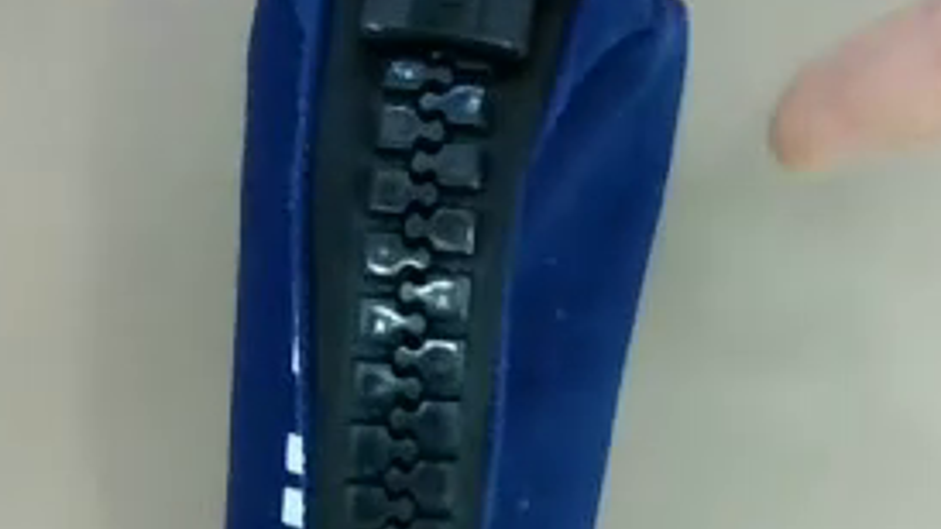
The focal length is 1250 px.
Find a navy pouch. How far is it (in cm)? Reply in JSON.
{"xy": [468, 63], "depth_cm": 15.7}
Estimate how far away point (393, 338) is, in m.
0.16
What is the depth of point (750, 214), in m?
0.25
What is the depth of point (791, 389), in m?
0.26
